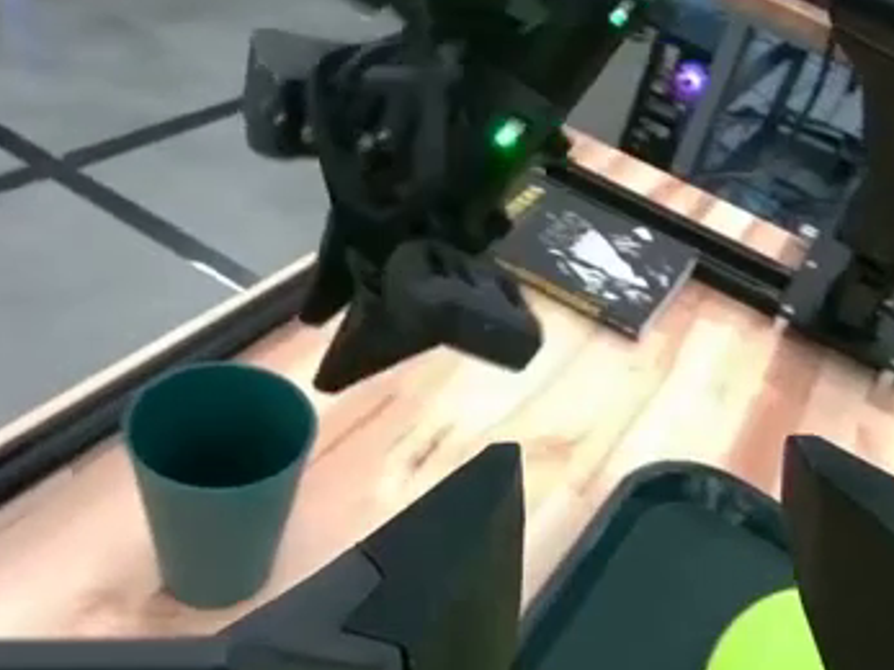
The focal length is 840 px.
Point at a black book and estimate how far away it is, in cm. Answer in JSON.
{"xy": [580, 253], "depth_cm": 75.0}
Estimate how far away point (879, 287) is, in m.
0.743
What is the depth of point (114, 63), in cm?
252.6
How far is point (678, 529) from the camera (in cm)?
54.6
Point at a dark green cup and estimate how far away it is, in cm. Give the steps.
Location: (220, 421)
Endpoints: (205, 365), (260, 585)
Apparent span = sqrt((260 - 205)^2 + (585 - 365)^2) = 227 px
Physical span: about 11.4 cm
Distance = focal length * physical span / apparent span = 840 * 11.4 / 227 = 42.2 cm
